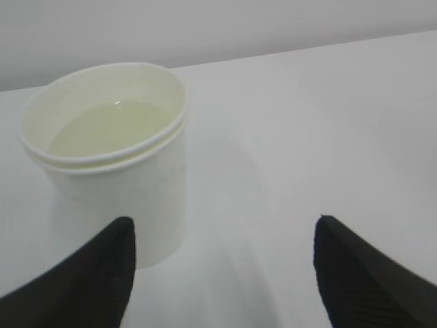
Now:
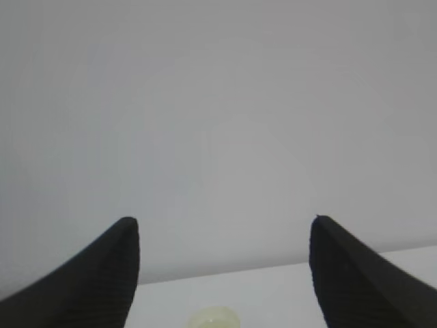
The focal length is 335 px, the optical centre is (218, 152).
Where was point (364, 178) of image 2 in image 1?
out of view
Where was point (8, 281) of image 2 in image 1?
out of view
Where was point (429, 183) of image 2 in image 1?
out of view
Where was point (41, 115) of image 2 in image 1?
out of view
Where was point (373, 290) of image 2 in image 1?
on the gripper
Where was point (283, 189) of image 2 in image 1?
out of view
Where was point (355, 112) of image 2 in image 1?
out of view
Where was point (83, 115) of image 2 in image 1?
out of view
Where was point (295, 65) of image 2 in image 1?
out of view
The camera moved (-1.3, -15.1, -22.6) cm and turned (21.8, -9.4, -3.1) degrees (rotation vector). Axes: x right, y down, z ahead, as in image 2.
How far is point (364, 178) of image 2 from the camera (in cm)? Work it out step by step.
Match in image 1: out of view, so can't triangulate
Depth: about 57.8 cm
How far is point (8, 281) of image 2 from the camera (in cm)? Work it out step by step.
Match in image 1: out of view, so can't triangulate
Depth: about 58.8 cm
